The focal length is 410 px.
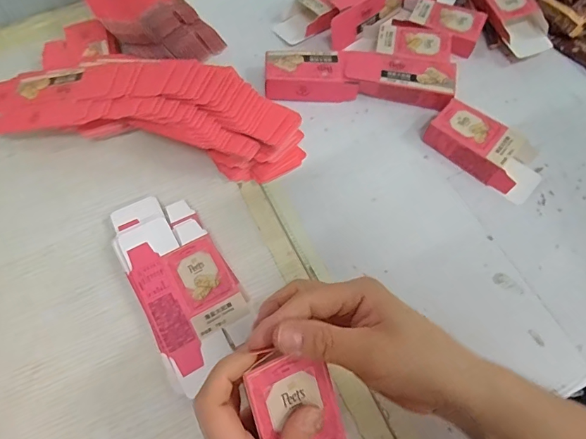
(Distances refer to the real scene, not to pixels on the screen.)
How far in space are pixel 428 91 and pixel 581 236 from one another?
22.6 centimetres

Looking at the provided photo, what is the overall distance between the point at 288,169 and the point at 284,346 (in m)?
0.258

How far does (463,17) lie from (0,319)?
61.5 centimetres

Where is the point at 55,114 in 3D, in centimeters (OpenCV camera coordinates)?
(-24.5, -10.9, 42.6)

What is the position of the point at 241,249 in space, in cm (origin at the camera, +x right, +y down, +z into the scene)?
(-5.2, 3.1, 42.3)

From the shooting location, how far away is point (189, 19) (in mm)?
486

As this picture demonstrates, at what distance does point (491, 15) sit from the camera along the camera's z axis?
53.1 cm

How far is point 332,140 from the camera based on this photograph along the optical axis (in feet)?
1.566

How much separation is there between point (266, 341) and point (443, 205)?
29.0 centimetres

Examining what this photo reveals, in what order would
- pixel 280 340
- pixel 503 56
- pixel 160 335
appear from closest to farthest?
pixel 280 340 → pixel 160 335 → pixel 503 56

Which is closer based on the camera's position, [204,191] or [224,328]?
[224,328]

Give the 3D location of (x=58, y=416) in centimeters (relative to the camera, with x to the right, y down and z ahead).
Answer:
(-20.2, 17.1, 35.5)

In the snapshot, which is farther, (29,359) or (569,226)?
(569,226)

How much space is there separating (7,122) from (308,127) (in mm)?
330

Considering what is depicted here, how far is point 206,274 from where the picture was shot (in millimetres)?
385

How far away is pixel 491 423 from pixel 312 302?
125 mm

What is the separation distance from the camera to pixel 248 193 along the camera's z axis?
446mm

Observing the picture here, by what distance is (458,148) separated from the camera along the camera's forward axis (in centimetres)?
45.2

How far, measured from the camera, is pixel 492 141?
0.441 metres

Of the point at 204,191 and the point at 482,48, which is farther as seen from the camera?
the point at 482,48

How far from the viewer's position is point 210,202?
444 millimetres

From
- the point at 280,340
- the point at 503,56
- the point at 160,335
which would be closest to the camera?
the point at 280,340

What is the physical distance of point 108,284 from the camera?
0.405 metres
